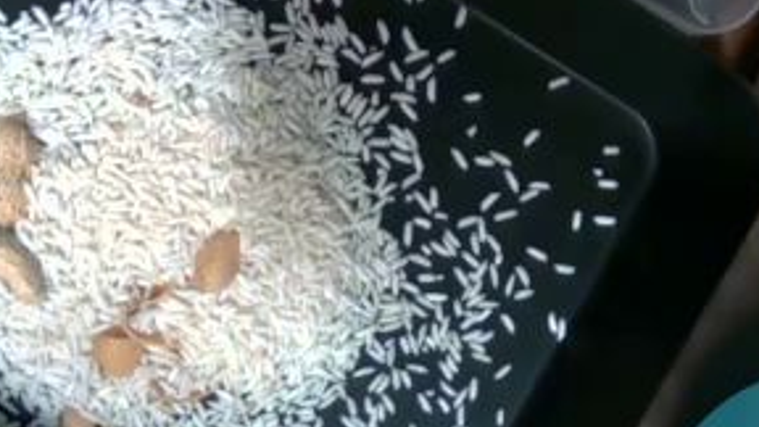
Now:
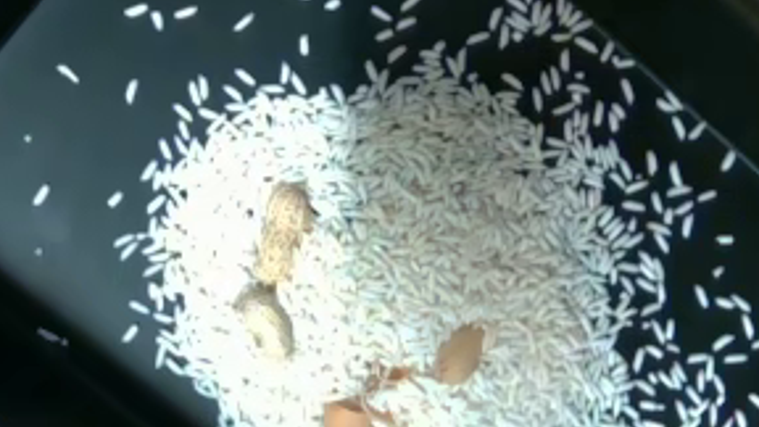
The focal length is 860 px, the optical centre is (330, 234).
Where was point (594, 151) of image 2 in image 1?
[321, 30]
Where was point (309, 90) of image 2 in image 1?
[9, 17]
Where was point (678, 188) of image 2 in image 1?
[415, 53]
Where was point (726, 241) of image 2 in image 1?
[473, 98]
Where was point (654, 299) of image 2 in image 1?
[412, 169]
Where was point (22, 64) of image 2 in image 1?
out of view
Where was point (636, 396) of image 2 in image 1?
[412, 271]
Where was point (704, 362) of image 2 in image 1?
[475, 224]
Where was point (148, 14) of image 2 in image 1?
out of view
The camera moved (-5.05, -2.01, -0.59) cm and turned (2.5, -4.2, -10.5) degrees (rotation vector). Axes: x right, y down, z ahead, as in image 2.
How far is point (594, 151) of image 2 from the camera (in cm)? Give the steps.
Same point in image 1: (321, 30)
Lens distortion: small
With the camera's turn undone = (321, 30) rotated by (-2.5, 4.2, 10.5) degrees = (417, 76)
Disparity in x = 417 − 594 = -177 px
Pixels from centre = 417 − 330 = 87 px
Depth = (focal length × move right − pixels from centre × move ahead) / disparity = (860 × (-5.05) − 87 × (-0.59)) / (-177) = (-4343 − (-51.33)) / (-177) = -4291.67 / (-177) = 24.2 cm
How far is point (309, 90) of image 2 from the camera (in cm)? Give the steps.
Same point in image 1: (9, 17)
Lens distortion: small
With the camera's turn undone = (9, 17) rotated by (-2.5, 4.2, 10.5) degrees = (121, 14)
Disparity in x = 121 − 309 = -188 px
Pixels from centre = 121 − 330 = -209 px
Depth = (focal length × move right − pixels from centre × move ahead) / disparity = (860 × (-5.05) − (-209) × (-0.59)) / (-188) = (-4343 − 123.31) / (-188) = -4466.31 / (-188) = 23.8 cm
